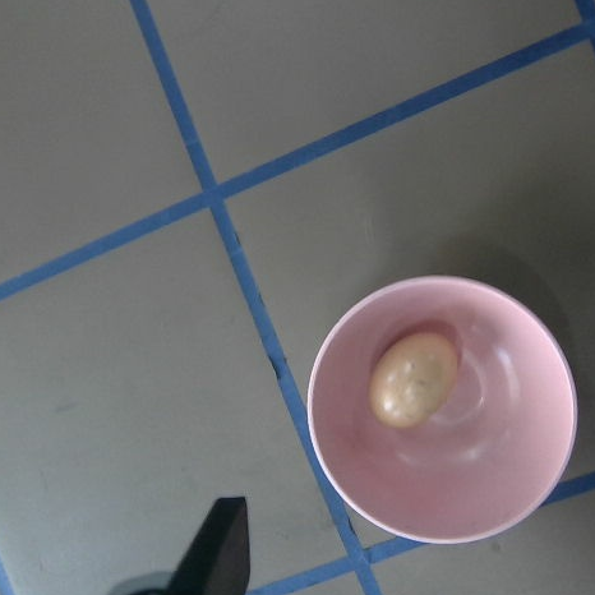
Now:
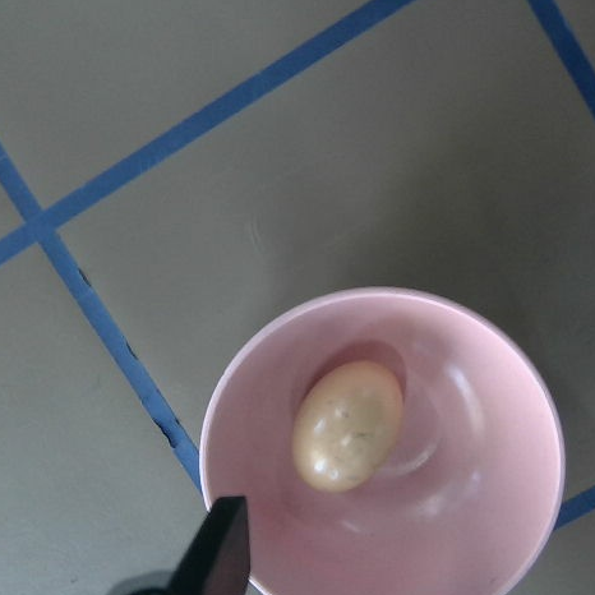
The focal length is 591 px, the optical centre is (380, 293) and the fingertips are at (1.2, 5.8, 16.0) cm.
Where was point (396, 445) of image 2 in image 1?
[446, 404]
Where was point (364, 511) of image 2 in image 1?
[415, 449]
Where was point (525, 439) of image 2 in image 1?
[547, 412]
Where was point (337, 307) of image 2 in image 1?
[421, 289]
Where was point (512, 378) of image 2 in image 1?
[546, 364]
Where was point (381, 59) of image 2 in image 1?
[487, 108]
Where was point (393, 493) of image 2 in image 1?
[439, 440]
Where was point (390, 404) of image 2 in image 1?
[447, 368]
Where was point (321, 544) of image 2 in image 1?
[379, 467]
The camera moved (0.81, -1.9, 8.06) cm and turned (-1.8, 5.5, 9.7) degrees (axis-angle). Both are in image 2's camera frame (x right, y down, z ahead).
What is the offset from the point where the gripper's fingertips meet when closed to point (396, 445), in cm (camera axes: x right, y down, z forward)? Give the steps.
Same point in image 1: (446, 404)
Lens distortion: small
Corrected for the turn = (446, 404) rotated by (1.8, -5.5, -9.7) degrees = (405, 376)
Shift in y = 376 − 445 = -69 px
Pixels from centre = 376 − 293 = 83 px
Depth = (focal length × move down − pixels from centre × move ahead) ÷ shift = (591 × (-1.9) − 83 × 8.06) ÷ (-69) = (-1122.9 − 668.98) ÷ (-69) = -1791.88 ÷ (-69) = 26.0 cm
Right of the camera = (x − centre x) × depth ÷ focal length = (396 − 380) × 26.0 ÷ 591 = 0.7 cm
Down from the camera = (y − centre y) × depth ÷ focal length = (445 − 293) × 26.0 ÷ 591 = 6.7 cm
From the fingertips = (right, down, depth) − fingertips = (0.7, 6.7, 26.0) − (1.2, 5.8, 16.0) = (-0.5, 0.9, 10.0) cm
Between the fingers? no
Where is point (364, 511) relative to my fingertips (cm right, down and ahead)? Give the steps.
Same point in image 1: (415, 449)
Lens distortion: small
Corrected for the turn = (415, 449) rotated by (1.8, -5.5, -9.7) degrees = (382, 426)
Shift in y = 426 − 511 = -85 px
Pixels from centre = 426 − 293 = 133 px
Depth = (focal length × move down − pixels from centre × move ahead) ÷ shift = (591 × (-1.9) − 133 × 8.06) ÷ (-85) = (-1122.9 − 1071.98) ÷ (-85) = -2194.88 ÷ (-85) = 25.8 cm
Right of the camera = (x − centre x) × depth ÷ focal length = (364 − 380) × 25.8 ÷ 591 = -0.7 cm
Down from the camera = (y − centre y) × depth ÷ focal length = (511 − 293) × 25.8 ÷ 591 = 9.5 cm
From the fingertips = (right, down, depth) − fingertips = (-0.7, 9.5, 25.8) − (1.2, 5.8, 16.0) = (-1.9, 3.7, 9.8) cm
Between the fingers? no
